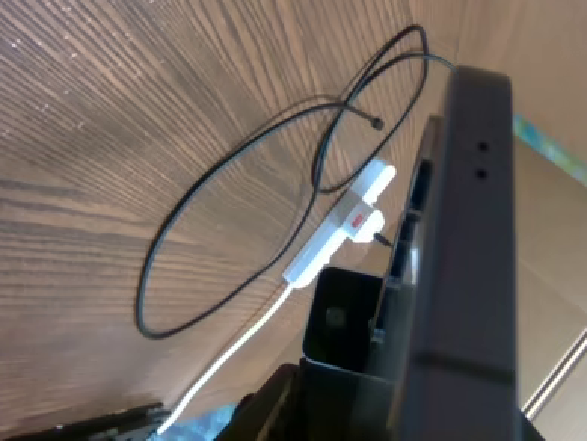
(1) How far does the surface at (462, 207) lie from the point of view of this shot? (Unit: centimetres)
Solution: ~6.7 cm.
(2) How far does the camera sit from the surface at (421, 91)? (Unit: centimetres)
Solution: ~59.4 cm.
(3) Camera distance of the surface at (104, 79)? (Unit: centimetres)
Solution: ~24.7 cm.
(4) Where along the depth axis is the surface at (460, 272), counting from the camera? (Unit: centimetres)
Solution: ~6.1 cm.
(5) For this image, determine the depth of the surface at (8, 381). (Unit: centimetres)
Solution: ~36.1 cm.
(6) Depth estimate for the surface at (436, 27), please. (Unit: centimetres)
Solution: ~49.3 cm.
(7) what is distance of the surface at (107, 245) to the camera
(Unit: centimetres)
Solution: ~34.0 cm.
